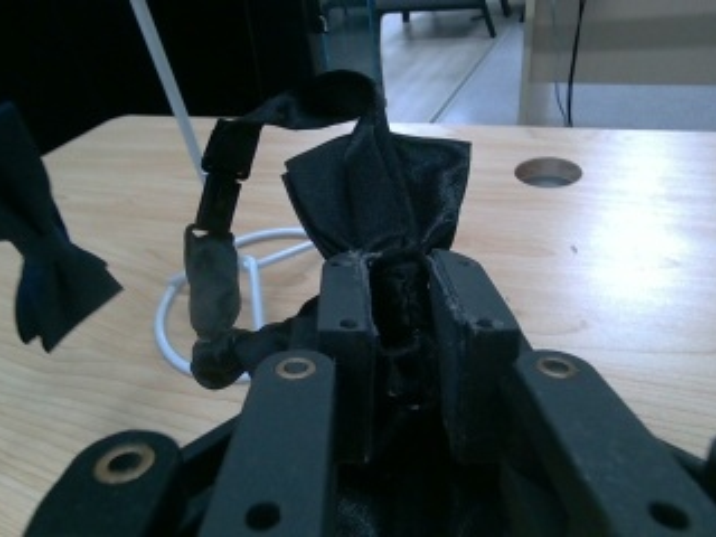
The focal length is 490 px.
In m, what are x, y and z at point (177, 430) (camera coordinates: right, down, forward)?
(-0.088, 0.079, 0.236)

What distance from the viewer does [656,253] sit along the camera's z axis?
28.7 cm

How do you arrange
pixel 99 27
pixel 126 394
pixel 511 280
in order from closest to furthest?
pixel 126 394
pixel 511 280
pixel 99 27

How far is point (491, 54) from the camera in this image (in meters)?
2.661

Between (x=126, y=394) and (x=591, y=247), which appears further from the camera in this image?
(x=591, y=247)

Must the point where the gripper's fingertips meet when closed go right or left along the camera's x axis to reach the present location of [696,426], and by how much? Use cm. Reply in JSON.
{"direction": "right", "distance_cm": 13.3}

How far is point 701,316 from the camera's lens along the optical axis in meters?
0.246

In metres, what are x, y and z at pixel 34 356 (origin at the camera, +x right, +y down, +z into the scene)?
(-0.195, 0.054, 0.292)

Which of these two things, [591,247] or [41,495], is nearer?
[41,495]

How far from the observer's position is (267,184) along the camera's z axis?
426 millimetres

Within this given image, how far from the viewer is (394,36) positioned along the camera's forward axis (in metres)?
3.281

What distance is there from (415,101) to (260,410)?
2.381 metres

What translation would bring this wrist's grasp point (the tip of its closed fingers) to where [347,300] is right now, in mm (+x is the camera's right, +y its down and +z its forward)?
(-11, -3, -28)

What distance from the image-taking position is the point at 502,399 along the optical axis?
75mm

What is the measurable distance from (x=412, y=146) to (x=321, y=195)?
24 mm

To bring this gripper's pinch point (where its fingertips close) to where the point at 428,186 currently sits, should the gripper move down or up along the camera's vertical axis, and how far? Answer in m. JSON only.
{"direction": "up", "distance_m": 0.027}

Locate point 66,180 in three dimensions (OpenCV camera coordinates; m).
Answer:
(-0.303, -0.092, 0.501)

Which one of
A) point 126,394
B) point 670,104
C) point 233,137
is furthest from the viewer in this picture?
point 670,104

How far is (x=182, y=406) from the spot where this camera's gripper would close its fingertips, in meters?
0.178

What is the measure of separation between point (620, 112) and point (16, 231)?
6.972 ft

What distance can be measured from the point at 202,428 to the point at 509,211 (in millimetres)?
242

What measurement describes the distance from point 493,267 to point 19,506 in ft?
0.889

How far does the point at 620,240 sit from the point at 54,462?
33.6cm

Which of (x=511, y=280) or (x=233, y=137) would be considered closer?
(x=233, y=137)

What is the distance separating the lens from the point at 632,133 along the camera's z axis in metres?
0.408

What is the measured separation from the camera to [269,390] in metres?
0.066

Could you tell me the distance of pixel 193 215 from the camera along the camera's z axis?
0.400 meters
